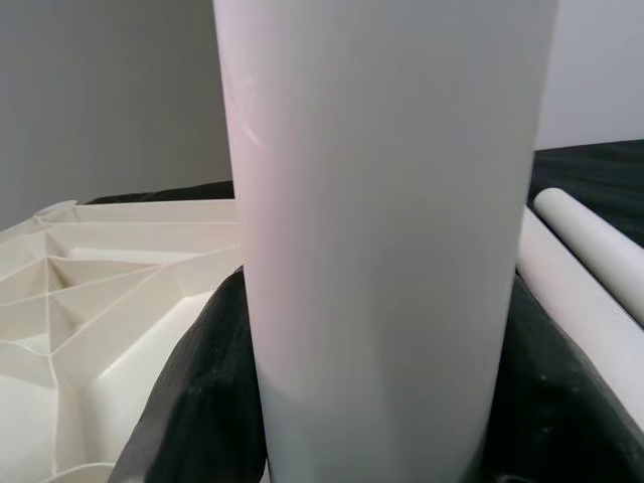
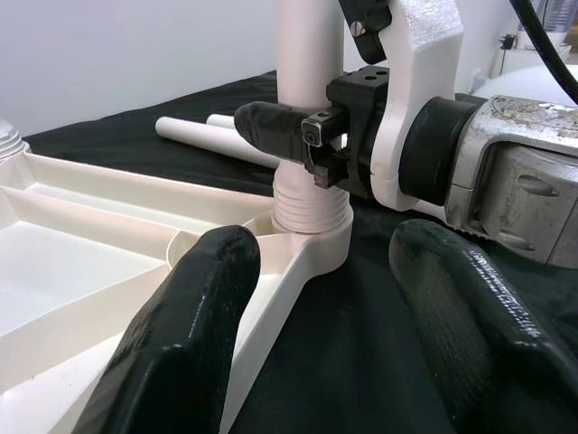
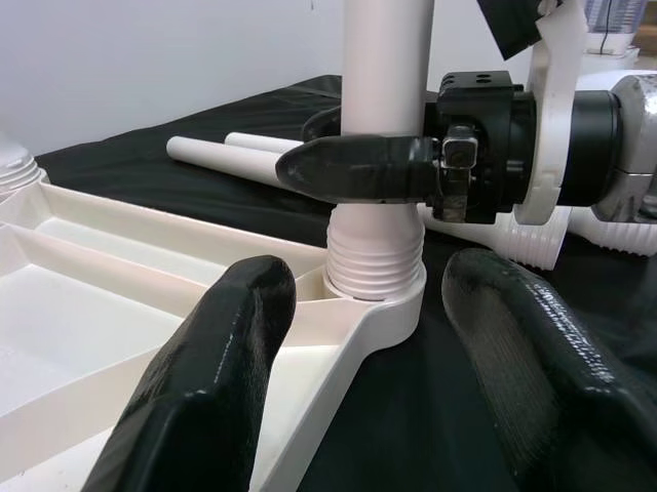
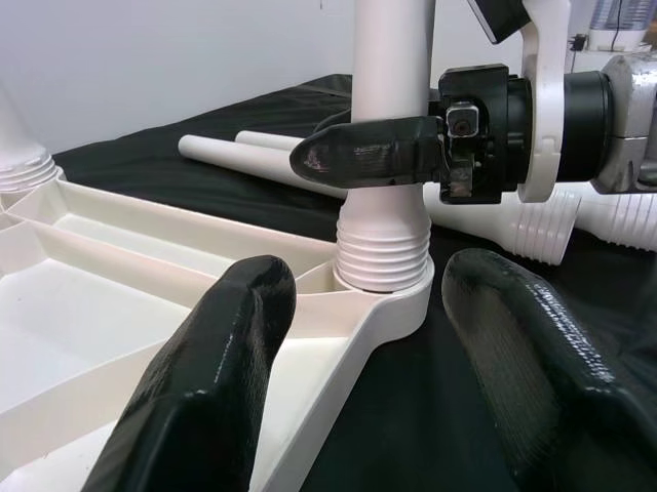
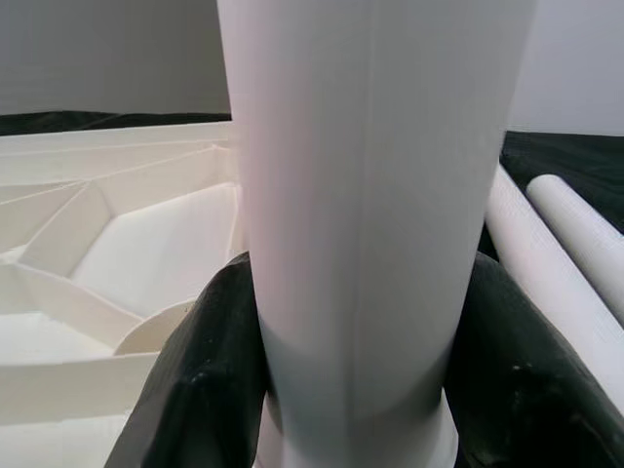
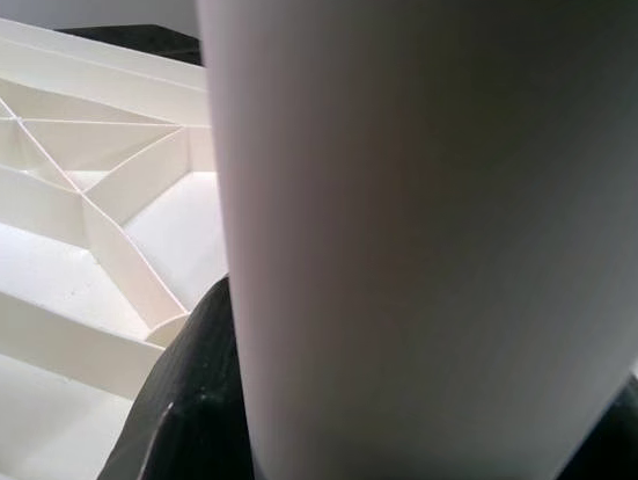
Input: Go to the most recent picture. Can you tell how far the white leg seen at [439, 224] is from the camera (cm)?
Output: 4.5
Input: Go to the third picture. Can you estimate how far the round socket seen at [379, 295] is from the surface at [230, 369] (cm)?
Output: 15.2
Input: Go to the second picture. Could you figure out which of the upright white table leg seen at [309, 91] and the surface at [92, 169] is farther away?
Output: surface at [92, 169]
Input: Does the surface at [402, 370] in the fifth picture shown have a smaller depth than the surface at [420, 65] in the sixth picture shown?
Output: no
